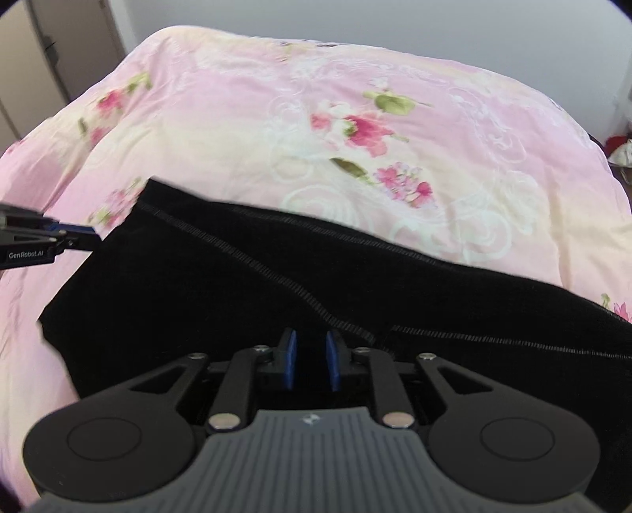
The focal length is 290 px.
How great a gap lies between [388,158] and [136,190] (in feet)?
1.05

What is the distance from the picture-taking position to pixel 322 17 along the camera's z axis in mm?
1039

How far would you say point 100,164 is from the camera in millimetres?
375

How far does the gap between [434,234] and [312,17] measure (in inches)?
55.83

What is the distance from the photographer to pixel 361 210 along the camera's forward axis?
0.925ft

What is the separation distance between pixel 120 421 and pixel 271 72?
0.56 metres

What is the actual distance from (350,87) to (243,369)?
455mm

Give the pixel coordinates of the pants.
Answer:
[237, 300]

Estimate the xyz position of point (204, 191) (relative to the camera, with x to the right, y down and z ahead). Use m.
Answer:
(-0.129, -0.087, 0.314)

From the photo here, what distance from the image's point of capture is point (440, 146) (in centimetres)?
32.4

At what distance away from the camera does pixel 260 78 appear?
0.45 meters

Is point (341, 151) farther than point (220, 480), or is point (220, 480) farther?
point (341, 151)

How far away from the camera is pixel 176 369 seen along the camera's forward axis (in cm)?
8.0

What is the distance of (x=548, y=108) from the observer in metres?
0.37

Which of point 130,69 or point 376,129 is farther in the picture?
point 130,69

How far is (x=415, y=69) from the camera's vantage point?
44.4cm

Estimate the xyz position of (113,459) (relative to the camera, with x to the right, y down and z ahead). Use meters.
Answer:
(-0.040, 0.038, 0.038)

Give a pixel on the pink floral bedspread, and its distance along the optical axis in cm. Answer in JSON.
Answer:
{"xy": [356, 130], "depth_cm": 34.6}

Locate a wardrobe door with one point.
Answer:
(51, 51)

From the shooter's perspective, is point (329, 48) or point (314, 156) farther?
point (329, 48)
